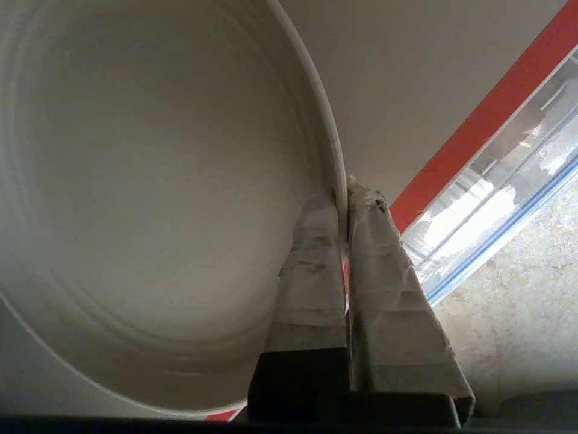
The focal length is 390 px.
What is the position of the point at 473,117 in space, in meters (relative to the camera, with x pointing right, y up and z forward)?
(0.056, 0.030, 0.114)

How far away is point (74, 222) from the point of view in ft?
0.67

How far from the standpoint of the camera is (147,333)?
0.646ft

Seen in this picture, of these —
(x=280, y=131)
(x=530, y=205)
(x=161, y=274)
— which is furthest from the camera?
(x=530, y=205)

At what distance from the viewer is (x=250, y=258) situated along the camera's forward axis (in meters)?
0.17

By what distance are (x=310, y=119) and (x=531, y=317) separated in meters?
0.62

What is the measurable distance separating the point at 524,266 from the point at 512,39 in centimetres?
57.1

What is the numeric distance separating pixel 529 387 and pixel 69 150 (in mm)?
736

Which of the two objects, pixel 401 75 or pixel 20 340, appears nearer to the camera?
pixel 401 75

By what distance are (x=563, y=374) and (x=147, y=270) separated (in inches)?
26.86

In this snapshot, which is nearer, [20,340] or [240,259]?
[240,259]

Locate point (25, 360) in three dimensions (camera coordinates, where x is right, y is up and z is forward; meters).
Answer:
(-0.192, -0.104, 0.290)

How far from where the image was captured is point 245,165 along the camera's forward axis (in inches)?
6.20

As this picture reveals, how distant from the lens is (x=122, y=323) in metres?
0.20

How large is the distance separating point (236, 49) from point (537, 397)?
69.3cm

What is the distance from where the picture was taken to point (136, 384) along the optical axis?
18.5cm

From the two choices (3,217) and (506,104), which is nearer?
(506,104)

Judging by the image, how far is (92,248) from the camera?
0.668 feet

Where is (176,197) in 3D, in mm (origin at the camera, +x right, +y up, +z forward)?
(-51, 9, 180)

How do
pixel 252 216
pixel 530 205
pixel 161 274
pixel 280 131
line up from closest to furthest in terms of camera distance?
pixel 280 131 < pixel 252 216 < pixel 161 274 < pixel 530 205

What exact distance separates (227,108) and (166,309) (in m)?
0.10

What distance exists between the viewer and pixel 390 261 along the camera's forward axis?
9.3 cm

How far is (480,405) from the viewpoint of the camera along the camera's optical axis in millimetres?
670
